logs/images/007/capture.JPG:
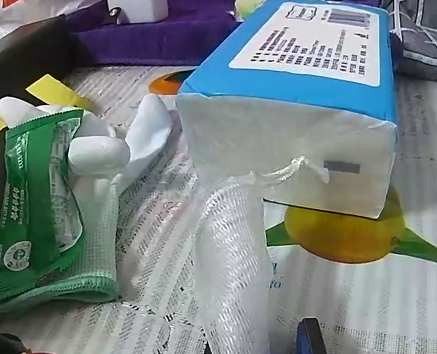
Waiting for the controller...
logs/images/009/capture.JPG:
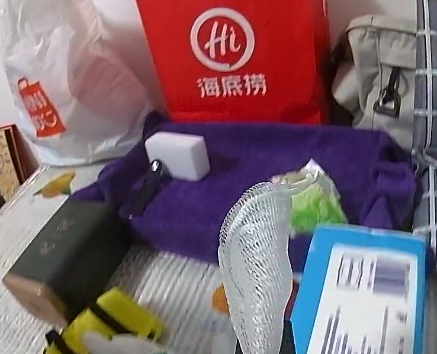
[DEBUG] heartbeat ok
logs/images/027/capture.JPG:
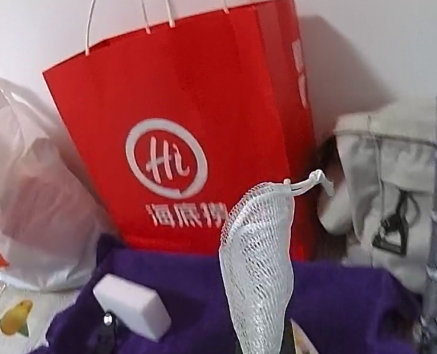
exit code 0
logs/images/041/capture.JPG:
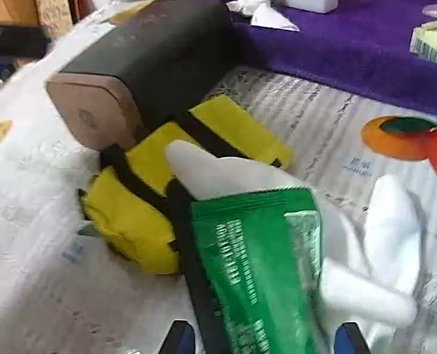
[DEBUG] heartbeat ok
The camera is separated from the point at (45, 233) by twenty-two centimetres.
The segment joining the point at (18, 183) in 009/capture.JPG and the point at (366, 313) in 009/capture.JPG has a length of ninety-five centimetres.
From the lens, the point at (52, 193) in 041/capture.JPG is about twenty-four centimetres away.
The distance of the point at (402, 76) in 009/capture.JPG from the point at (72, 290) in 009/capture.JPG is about forty-two centimetres.
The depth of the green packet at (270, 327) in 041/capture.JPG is twelve centimetres.
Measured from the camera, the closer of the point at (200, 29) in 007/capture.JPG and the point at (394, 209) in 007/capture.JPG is the point at (394, 209) in 007/capture.JPG.
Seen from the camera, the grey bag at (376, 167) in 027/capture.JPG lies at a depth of twenty-nine centimetres.
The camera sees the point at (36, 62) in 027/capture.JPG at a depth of forty-eight centimetres.
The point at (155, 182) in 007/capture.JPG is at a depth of nineteen centimetres.
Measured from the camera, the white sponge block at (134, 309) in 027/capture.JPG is thirty-three centimetres away.
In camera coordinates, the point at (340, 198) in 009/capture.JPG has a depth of thirty-eight centimetres.
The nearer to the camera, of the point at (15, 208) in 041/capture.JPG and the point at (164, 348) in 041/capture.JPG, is the point at (164, 348) in 041/capture.JPG.
